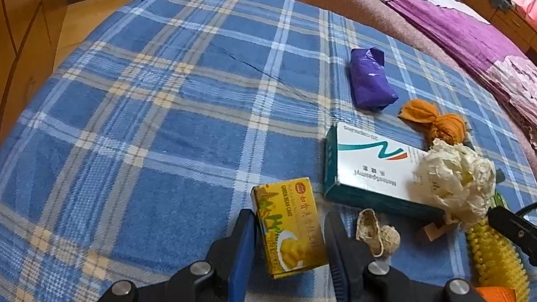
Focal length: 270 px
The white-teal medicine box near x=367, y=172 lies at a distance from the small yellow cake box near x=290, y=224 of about 6 centimeters.
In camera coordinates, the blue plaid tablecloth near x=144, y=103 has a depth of 16 centimeters.
